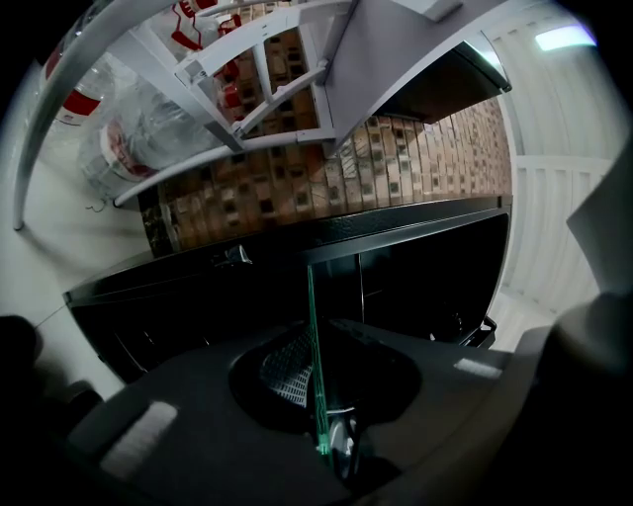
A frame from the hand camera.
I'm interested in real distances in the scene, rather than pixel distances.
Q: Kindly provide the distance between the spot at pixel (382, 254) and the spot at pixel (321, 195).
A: Approximately 11.3 inches.
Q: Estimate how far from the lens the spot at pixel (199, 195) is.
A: Around 15.2 inches.
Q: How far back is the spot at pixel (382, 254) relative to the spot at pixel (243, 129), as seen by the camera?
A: About 11.1 inches further away.
